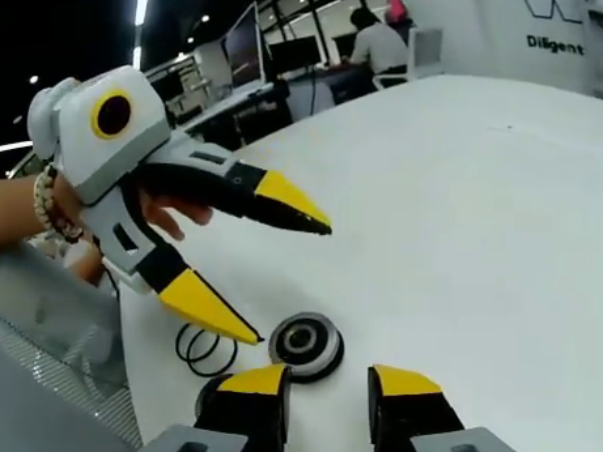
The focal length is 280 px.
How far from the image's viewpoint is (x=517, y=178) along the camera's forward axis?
23.2cm

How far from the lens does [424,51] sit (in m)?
1.449

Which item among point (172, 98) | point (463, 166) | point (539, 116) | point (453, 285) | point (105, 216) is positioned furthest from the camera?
point (172, 98)

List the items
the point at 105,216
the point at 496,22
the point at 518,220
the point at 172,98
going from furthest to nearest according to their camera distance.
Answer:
the point at 172,98 → the point at 496,22 → the point at 518,220 → the point at 105,216

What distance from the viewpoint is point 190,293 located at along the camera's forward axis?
119 mm

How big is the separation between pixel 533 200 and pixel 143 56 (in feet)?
19.063

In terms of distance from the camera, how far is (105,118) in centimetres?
11.3

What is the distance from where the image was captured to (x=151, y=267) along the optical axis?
0.399ft

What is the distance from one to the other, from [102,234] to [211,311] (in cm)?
7.8

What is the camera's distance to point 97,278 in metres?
0.627

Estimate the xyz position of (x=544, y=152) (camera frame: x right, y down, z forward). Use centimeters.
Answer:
(32.4, -10.4, 25.6)

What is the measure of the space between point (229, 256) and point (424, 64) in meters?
1.901

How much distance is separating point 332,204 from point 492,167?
0.643 ft

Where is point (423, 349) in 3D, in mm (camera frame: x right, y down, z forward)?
(68, 71, 136)

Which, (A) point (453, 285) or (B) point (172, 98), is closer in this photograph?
(A) point (453, 285)

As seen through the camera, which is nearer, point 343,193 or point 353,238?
point 353,238

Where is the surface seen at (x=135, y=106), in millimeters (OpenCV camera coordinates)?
(-96, -68, 127)

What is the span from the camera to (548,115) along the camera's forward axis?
35.0cm

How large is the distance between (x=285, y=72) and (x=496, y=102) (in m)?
2.334

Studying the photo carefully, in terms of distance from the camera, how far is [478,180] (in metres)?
0.250

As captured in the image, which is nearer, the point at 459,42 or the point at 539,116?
the point at 539,116

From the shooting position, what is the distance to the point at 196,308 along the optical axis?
0.378ft

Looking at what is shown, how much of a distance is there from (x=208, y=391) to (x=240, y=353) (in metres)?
0.043
